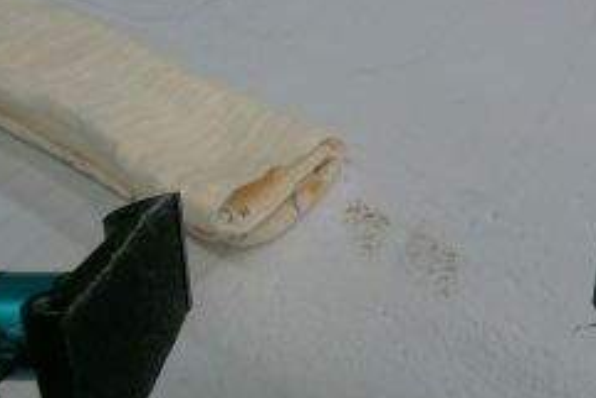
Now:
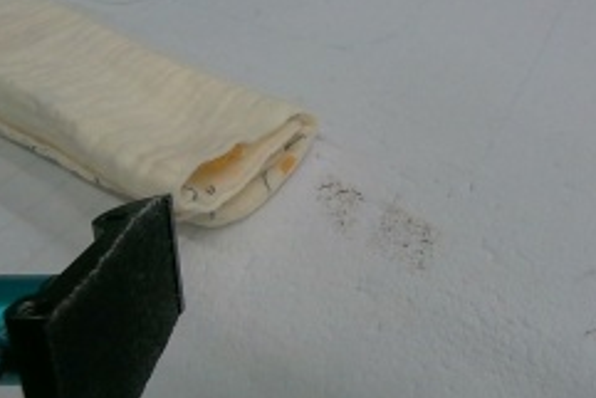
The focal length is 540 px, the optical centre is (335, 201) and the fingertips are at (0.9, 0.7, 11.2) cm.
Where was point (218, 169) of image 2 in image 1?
[252, 192]
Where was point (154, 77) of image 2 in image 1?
[190, 98]
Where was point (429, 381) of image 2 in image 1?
out of view
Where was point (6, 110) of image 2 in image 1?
[47, 125]
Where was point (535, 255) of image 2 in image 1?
[557, 286]
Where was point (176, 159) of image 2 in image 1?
[213, 182]
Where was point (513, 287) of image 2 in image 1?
[535, 317]
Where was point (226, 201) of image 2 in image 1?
[258, 223]
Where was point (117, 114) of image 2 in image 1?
[155, 135]
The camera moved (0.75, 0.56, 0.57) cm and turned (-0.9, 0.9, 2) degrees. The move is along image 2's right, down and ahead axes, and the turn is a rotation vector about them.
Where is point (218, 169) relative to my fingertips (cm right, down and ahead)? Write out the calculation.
Match in image 1: (252, 192)
Lens distortion: small
Corrected for the turn = (252, 192) rotated by (0.9, -0.9, -2) degrees = (243, 187)
Shift in x = 243 − 218 = 25 px
Pixels from centre = 243 − 335 = -92 px
Depth = (focal length × move right − pixels from centre × move ahead) ÷ shift = (540 × 0.75 − (-92) × 0.57) ÷ 25 = (405 − (-52.44)) ÷ 25 = 457.44 ÷ 25 = 18.3 cm
Right of the camera = (x − centre x) × depth ÷ focal length = (218 − 335) × 18.3 ÷ 540 = -4.0 cm
Down from the camera = (y − centre y) × depth ÷ focal length = (169 − 201) × 18.3 ÷ 540 = -1.1 cm
Offset = (right, down, depth) − fingertips = (-4.0, -1.1, 18.3) − (0.9, 0.7, 11.2) = (-4.9, -1.8, 7.1) cm
Between the fingers? no
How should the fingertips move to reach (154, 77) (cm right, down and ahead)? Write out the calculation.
Match in image 1: (190, 98)
Lens distortion: small
Corrected for the turn = (190, 98) rotated by (0.9, -0.9, -2) degrees = (177, 94)
Shift in x = 177 − 154 = 23 px
Pixels from centre = 177 − 335 = -158 px
Depth = (focal length × move right − pixels from centre × move ahead) ÷ shift = (540 × 0.75 − (-158) × 0.57) ÷ 23 = (405 − (-90.06)) ÷ 23 = 495.06 ÷ 23 = 21.5 cm
Right of the camera = (x − centre x) × depth ÷ focal length = (154 − 335) × 21.5 ÷ 540 = -7.2 cm
Down from the camera = (y − centre y) × depth ÷ focal length = (77 − 201) × 21.5 ÷ 540 = -4.9 cm
Offset = (right, down, depth) − fingertips = (-7.2, -4.9, 21.5) − (0.9, 0.7, 11.2) = (-8.1, -5.6, 10.3) cm
Between the fingers? no
